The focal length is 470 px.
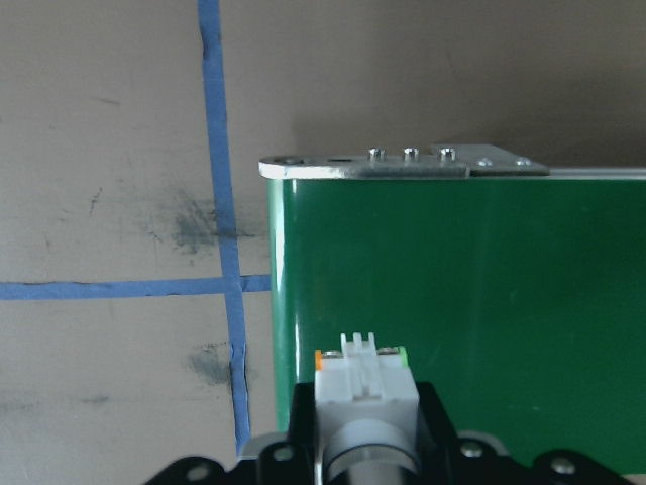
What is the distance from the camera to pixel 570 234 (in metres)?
0.194

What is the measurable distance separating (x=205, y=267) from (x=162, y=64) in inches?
4.33

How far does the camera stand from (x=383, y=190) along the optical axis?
184 millimetres

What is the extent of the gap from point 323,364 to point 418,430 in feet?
0.117

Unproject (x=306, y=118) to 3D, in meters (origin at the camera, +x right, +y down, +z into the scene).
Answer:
(-0.012, -0.063, 0.244)

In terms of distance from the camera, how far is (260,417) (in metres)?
0.301

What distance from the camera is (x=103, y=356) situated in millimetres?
284

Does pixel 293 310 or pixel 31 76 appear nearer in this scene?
pixel 293 310

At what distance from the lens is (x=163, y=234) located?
26.1 cm

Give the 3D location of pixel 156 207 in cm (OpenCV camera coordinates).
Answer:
(-9.4, -1.8, 25.6)

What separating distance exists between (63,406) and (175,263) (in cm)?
12.6

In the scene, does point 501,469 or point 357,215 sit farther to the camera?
point 357,215

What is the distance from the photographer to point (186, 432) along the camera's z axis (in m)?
0.304

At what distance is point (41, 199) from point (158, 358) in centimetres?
11.3

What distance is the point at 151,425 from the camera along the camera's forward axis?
11.86 inches

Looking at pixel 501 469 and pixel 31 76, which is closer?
pixel 501 469

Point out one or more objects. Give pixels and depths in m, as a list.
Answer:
- button (364,380): 0.143 m

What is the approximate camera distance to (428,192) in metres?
0.185
